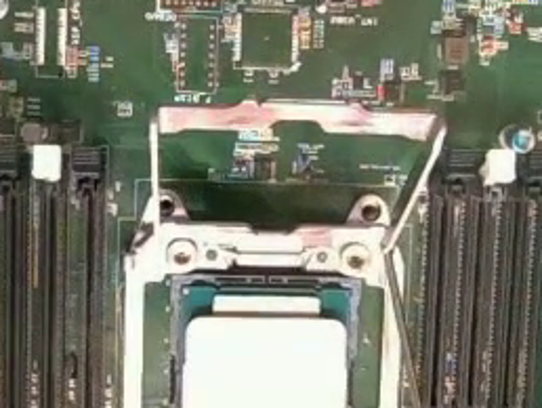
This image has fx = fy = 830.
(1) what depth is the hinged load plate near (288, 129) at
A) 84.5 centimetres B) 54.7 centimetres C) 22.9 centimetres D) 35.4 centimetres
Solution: C) 22.9 centimetres
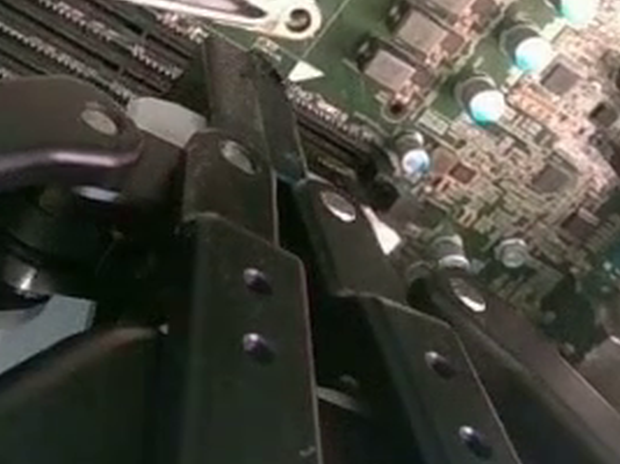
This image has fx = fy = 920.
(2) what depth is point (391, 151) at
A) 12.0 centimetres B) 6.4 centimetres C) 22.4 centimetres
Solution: C) 22.4 centimetres
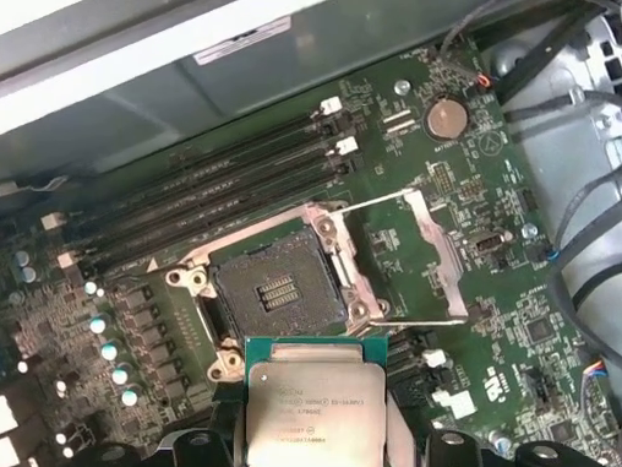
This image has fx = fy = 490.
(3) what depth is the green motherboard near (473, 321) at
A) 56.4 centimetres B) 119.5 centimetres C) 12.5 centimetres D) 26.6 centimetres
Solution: D) 26.6 centimetres
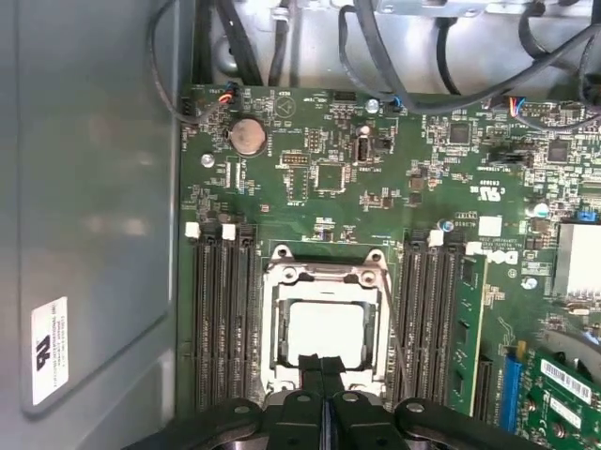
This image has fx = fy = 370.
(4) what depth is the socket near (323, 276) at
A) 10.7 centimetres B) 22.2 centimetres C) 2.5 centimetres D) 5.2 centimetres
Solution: B) 22.2 centimetres
